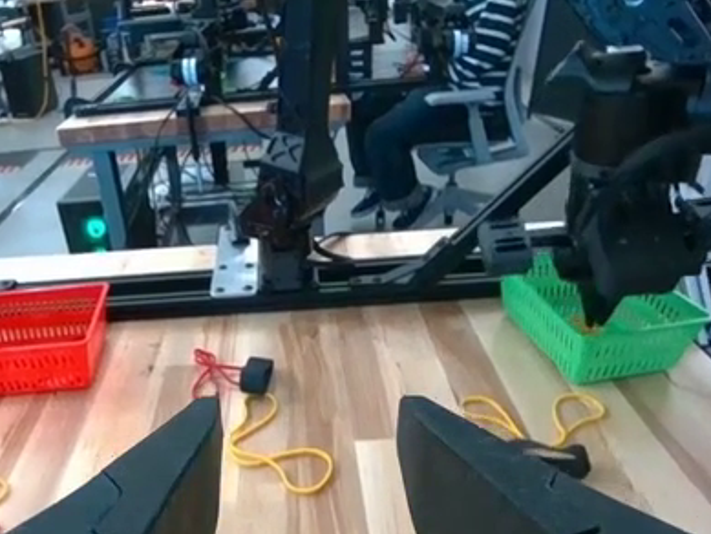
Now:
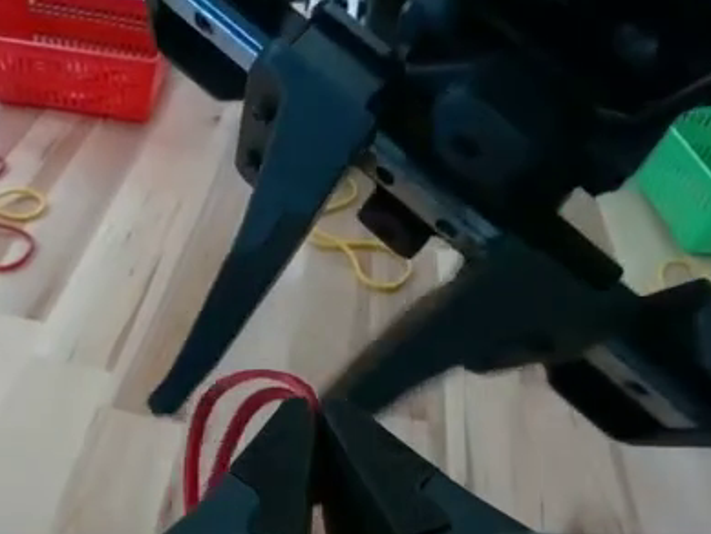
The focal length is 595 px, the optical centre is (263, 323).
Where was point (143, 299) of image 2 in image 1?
out of view
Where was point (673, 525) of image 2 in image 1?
out of view
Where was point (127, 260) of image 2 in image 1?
hidden
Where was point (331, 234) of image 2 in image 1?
[255, 453]
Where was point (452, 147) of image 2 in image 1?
moved
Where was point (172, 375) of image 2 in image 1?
moved
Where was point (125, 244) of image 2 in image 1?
hidden
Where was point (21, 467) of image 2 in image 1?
out of view
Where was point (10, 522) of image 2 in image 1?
out of view
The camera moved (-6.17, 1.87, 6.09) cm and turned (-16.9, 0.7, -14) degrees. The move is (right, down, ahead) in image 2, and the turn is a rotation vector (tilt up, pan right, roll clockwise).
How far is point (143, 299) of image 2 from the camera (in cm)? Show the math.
Match in image 1: out of view, so can't triangulate
Estimated depth ≈ 34.5 cm
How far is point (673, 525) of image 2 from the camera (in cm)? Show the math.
Match in image 1: out of view, so can't triangulate
Estimated depth ≈ 28.5 cm
